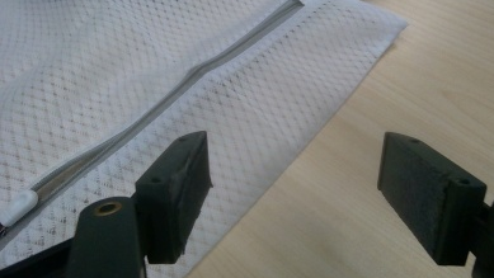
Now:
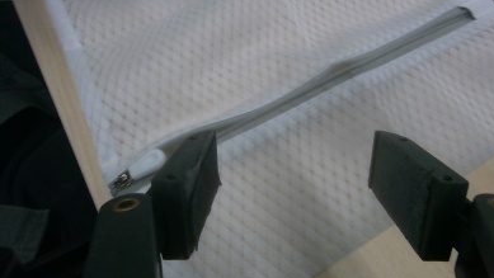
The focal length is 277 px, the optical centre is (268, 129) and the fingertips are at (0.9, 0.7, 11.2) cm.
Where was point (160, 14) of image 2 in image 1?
[22, 69]
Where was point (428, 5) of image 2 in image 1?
[268, 3]
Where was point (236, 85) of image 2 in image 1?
[108, 113]
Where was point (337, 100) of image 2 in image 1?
[193, 99]
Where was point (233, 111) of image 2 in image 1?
[107, 135]
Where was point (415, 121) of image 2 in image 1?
[269, 97]
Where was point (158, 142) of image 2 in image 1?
[32, 185]
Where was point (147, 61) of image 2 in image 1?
[9, 114]
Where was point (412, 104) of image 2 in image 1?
[263, 85]
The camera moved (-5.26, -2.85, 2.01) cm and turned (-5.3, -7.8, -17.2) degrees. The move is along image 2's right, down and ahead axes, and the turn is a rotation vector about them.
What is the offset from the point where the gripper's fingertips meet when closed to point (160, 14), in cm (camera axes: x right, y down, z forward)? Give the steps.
Match in image 1: (22, 69)
Lens distortion: small
With the camera's turn undone = (22, 69) rotated by (5.3, 7.8, 17.2) degrees = (105, -12)
Parallax in x = 105 − 160 = -55 px
Pixels from centre = 105 − 268 = -163 px
Depth = (focal length × move right − pixels from centre × move ahead) ÷ parallax = (277 × (-5.26) − (-163) × 2.01) ÷ (-55) = (-1457.02 − (-327.63)) ÷ (-55) = -1129.39 ÷ (-55) = 20.5 cm
Right of the camera = (x − centre x) × depth ÷ focal length = (160 − 268) × 20.5 ÷ 277 = -8.0 cm
Down from the camera = (y − centre y) × depth ÷ focal length = (14 − 129) × 20.5 ÷ 277 = -8.5 cm
Offset = (right, down, depth) − fingertips = (-8.0, -8.5, 20.5) − (0.9, 0.7, 11.2) = (-8.9, -9.2, 9.3) cm
Would closing now pinch that exact spot? no
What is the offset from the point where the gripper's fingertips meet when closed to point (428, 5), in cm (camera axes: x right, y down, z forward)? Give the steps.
Match in image 1: (268, 3)
Lens distortion: small
With the camera's turn undone = (268, 3) rotated by (5.3, 7.8, 17.2) degrees = (350, -20)
Parallax in x = 350 − 428 = -78 px
Pixels from centre = 350 − 268 = 82 px
Depth = (focal length × move right − pixels from centre × move ahead) ÷ parallax = (277 × (-5.26) − 82 × 2.01) ÷ (-78) = (-1457.02 − 164.82) ÷ (-78) = -1621.84 ÷ (-78) = 20.8 cm
Right of the camera = (x − centre x) × depth ÷ focal length = (428 − 268) × 20.8 ÷ 277 = 12.0 cm
Down from the camera = (y − centre y) × depth ÷ focal length = (5 − 129) × 20.8 ÷ 277 = -9.3 cm
Offset = (right, down, depth) − fingertips = (12.0, -9.3, 20.8) − (0.9, 0.7, 11.2) = (11.1, -10.0, 9.6) cm
Would closing now pinch that exact spot? no
